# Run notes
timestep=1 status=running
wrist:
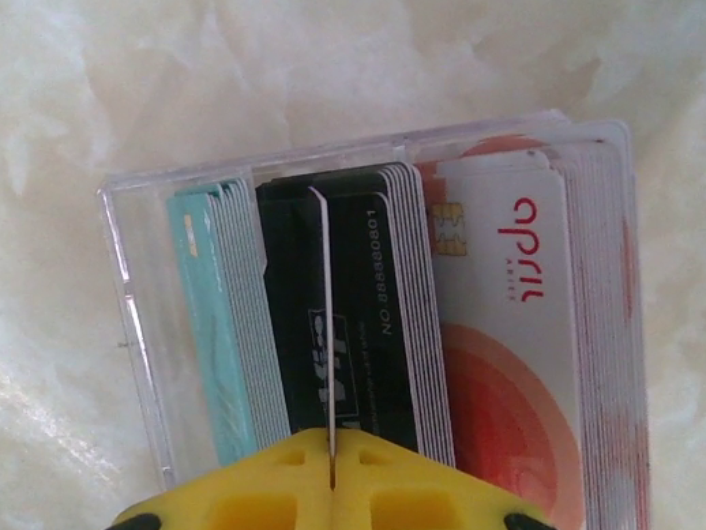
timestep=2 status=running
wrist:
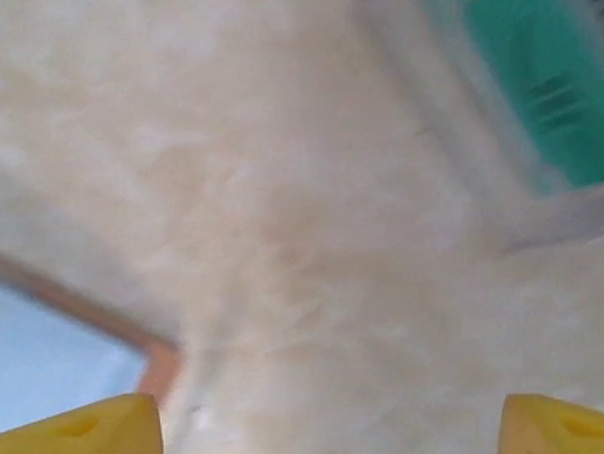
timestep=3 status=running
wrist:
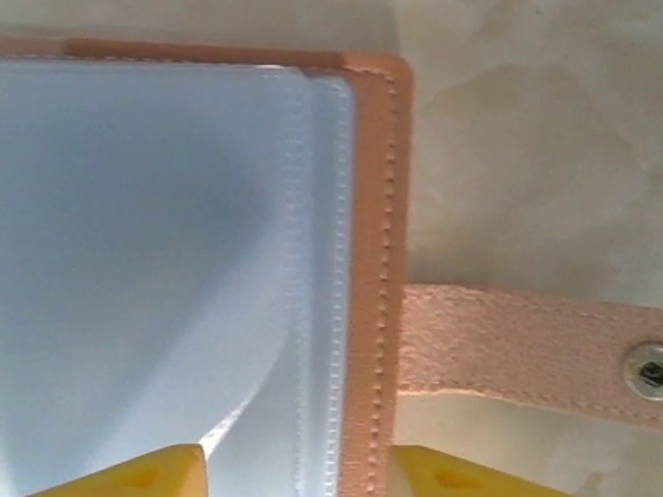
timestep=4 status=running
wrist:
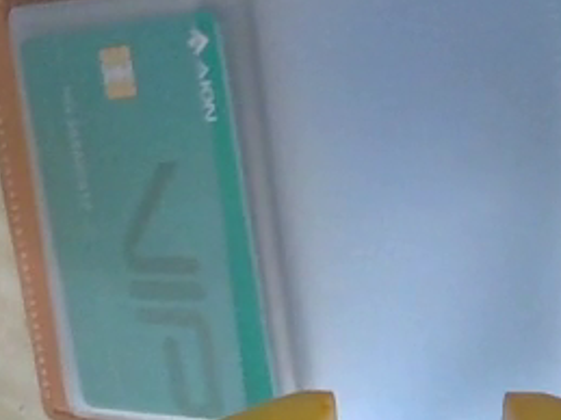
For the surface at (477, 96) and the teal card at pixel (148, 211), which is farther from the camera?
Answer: The teal card at pixel (148, 211) is deeper.
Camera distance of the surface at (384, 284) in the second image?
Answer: Its depth is about 23.9 centimeters.
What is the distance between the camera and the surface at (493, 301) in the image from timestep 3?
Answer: The camera is 13.0 centimeters from the surface at (493, 301) in the image from timestep 3.
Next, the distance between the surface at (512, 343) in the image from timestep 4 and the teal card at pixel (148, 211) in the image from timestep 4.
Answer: Looks like 8.1 centimeters.
